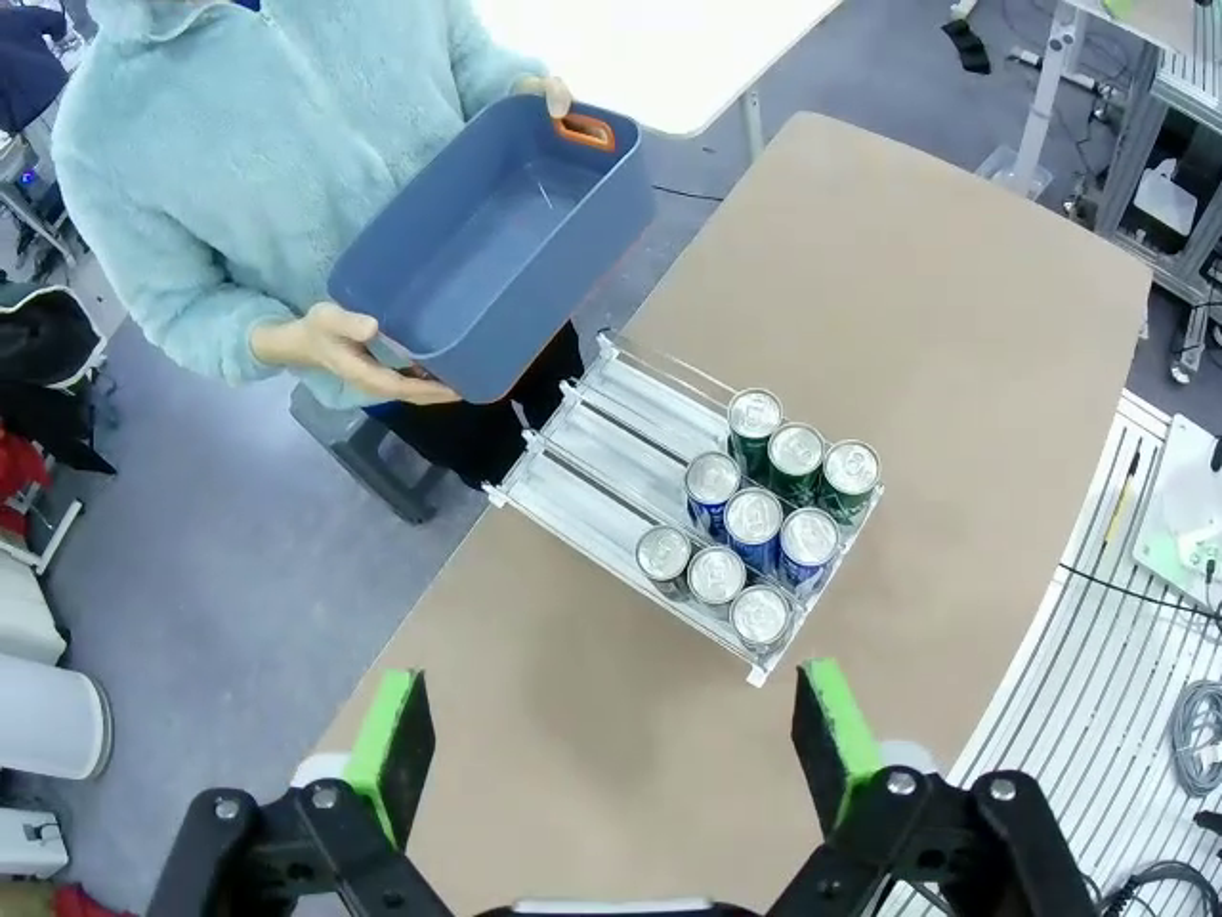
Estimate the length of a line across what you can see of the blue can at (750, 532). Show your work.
Physical size ≈ 4.7 cm
Opposite edges: (726, 532), (779, 532)
Apparent size = 779 − 726 = 53 px
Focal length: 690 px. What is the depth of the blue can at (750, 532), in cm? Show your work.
Distance = focal length × physical size / apparent size = 690 × 4.7 / 53 = 61.2 cm
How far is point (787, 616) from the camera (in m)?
0.568
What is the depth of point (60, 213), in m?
3.083
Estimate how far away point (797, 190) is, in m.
0.886
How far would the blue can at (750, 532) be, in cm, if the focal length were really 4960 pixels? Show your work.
Distance = focal length × physical size / apparent size = 4960 × 4.7 / 53 = 439.8 cm
